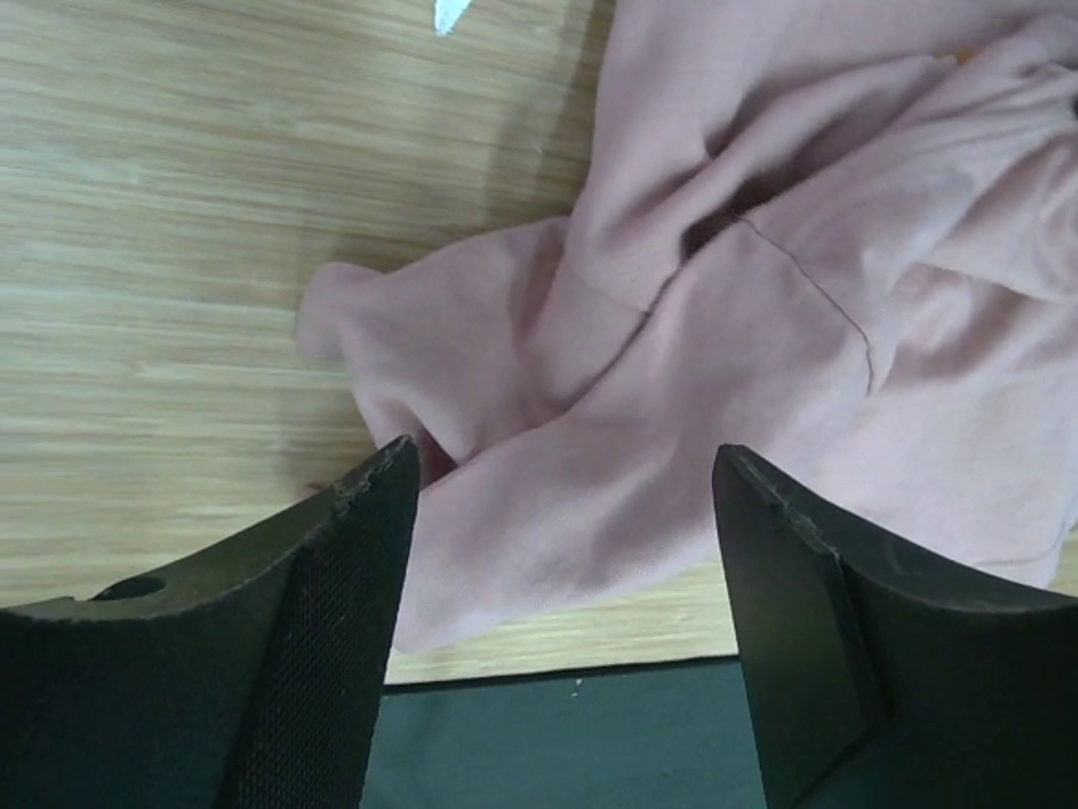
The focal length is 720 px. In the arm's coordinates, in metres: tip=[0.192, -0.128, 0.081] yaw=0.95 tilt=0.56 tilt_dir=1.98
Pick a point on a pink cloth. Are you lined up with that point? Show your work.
Pink cloth: pixel (921, 306)
Where the gripper would land: (514, 372)
Error right in the picture ~ 0.134 m
Error up in the picture ~ 0.006 m
Picture right, in the arm's axes = (cos(yaw), sin(yaw)) = (cos(0.95), sin(0.95)) = (0.582, 0.813)
Picture up, in the arm's axes = (-sin(yaw), cos(yaw)) = (-0.813, 0.582)
Move = error right * picture right + error up * picture up = 0.134 * (0.582, 0.813) + 0.006 * (-0.813, 0.582) = (0.073, 0.112) m
Target = tip + move = (0.192, -0.128) + (0.073, 0.112) = (0.265, -0.016) m
Distance to move = sqrt(0.073**2 + 0.112**2) = 0.134 m
Lined up (within 0.02 m)? 0.134 >= 0.02, so no
